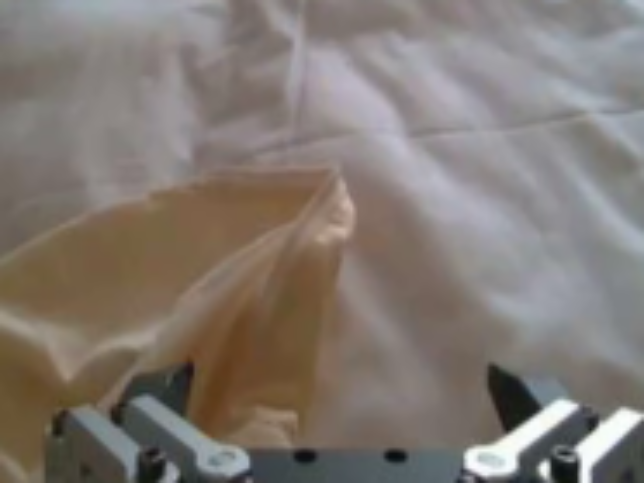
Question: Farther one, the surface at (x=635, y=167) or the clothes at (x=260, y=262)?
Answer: the surface at (x=635, y=167)

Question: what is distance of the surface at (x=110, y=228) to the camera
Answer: approximately 38.3 cm

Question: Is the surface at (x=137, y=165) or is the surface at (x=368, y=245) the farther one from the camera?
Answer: the surface at (x=137, y=165)

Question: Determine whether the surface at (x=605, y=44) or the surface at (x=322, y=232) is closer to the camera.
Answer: the surface at (x=322, y=232)

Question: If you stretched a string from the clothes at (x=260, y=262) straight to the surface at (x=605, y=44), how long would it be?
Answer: approximately 29.5 cm

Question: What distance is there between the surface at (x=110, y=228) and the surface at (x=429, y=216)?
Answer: approximately 19.5 cm

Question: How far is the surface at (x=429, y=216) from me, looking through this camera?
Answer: approximately 35.8 cm

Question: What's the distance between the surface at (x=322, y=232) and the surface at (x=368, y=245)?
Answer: approximately 4.4 cm

